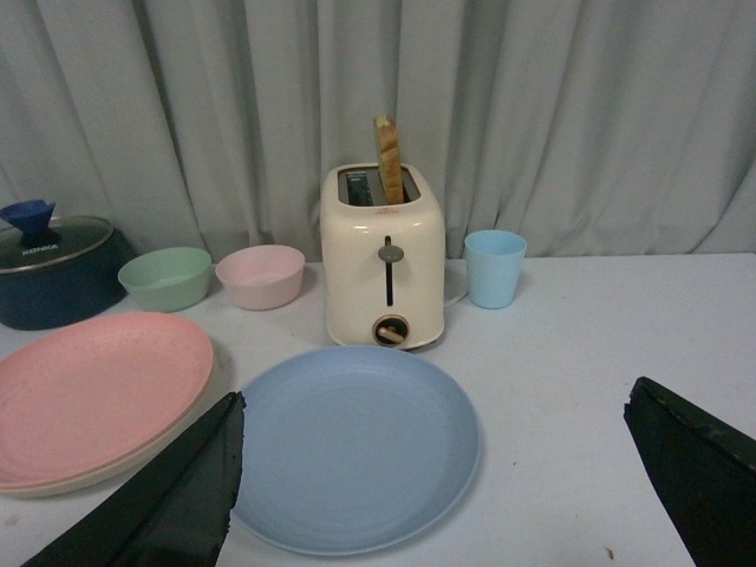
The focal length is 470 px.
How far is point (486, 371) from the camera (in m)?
0.508
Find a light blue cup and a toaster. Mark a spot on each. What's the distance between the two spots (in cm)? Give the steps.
Light blue cup: at (500, 274), depth ≈ 58.3 cm
Toaster: at (384, 251), depth ≈ 44.9 cm
Offset across the image ≈ 14.6 cm
Depth offset = 58.3 - 44.9 = 13.4 cm
Straight-line distance = sqrt(offset across the image^2 + depth offset^2) = sqrt(14.6^2 + 13.4^2) = 19.8 cm
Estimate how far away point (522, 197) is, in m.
0.661
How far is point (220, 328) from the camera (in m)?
0.587
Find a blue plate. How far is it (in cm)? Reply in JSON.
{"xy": [363, 434], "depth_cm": 42.5}
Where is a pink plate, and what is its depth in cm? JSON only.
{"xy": [92, 395], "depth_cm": 47.9}
